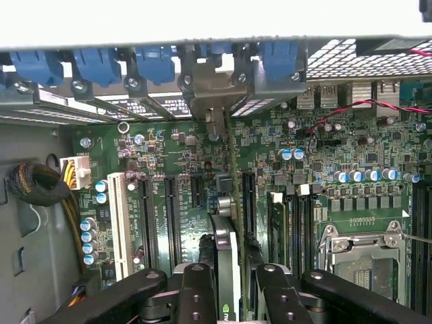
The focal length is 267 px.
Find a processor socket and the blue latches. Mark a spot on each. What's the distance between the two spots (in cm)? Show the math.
Processor socket: at (362, 249), depth ≈ 21.9 cm
Blue latches: at (94, 64), depth ≈ 8.5 cm
Offset across the image ≈ 19.1 cm
Depth offset = 21.9 − 8.5 = 13.4 cm
Distance = √(offset across the image² + depth offset²) = √(19.1² + 13.4²) = 23.3 cm
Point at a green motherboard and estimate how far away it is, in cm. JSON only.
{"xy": [169, 142], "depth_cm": 21.0}
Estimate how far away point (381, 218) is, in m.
0.222
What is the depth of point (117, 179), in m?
0.198
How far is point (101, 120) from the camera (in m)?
0.183
